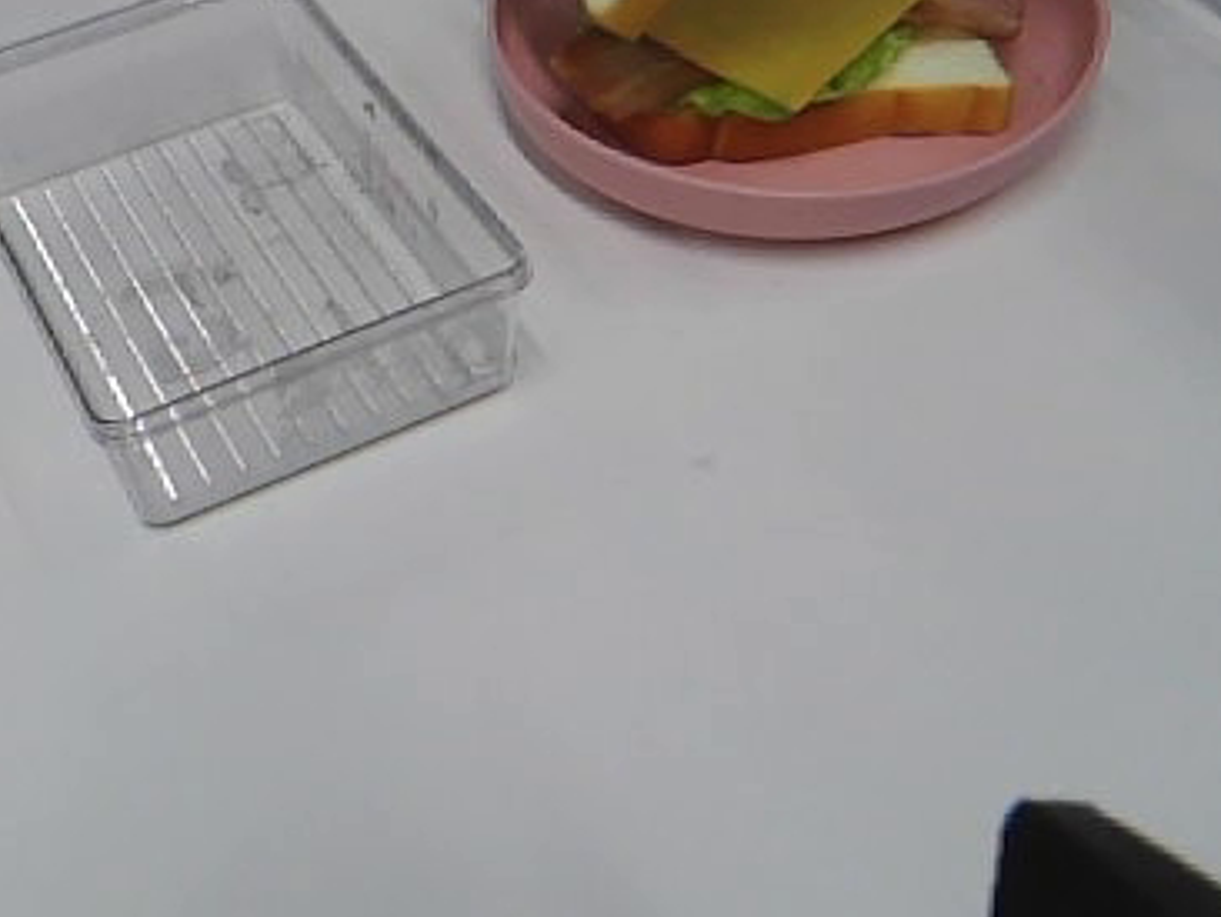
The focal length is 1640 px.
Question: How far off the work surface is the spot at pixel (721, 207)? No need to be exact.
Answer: 18 millimetres

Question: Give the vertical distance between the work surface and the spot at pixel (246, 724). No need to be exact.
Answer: 0 millimetres

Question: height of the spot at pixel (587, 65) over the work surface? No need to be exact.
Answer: 30 millimetres

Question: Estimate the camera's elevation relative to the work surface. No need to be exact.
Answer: 357 millimetres

